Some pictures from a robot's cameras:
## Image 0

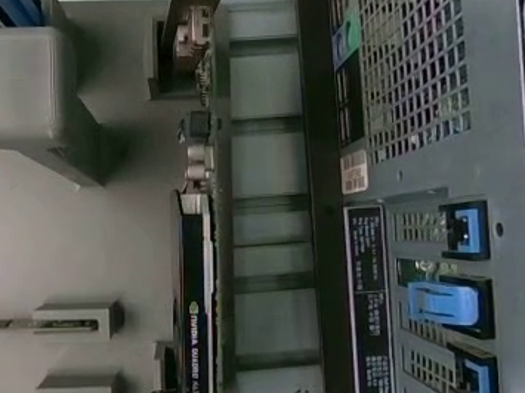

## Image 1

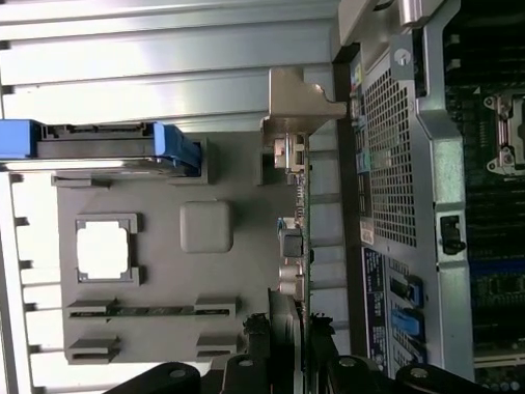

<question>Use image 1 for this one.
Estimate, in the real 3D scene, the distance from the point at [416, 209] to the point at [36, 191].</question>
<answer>~32.7 centimeters</answer>
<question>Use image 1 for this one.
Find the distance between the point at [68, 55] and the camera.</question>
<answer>Estimated at 37.5 centimeters.</answer>
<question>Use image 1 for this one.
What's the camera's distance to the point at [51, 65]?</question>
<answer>37.5 centimeters, roughly.</answer>
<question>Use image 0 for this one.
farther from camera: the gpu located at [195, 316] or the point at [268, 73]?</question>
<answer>Probably the point at [268, 73].</answer>
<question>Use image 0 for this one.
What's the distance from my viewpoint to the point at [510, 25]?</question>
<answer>Approximately 14.1 centimeters.</answer>
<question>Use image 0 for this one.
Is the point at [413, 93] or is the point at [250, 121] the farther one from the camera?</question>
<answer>The point at [250, 121] is further away.</answer>
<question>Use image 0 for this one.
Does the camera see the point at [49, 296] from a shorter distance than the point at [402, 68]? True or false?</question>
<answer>False</answer>
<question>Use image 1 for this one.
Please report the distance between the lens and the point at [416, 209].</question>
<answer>Around 22.9 centimeters.</answer>
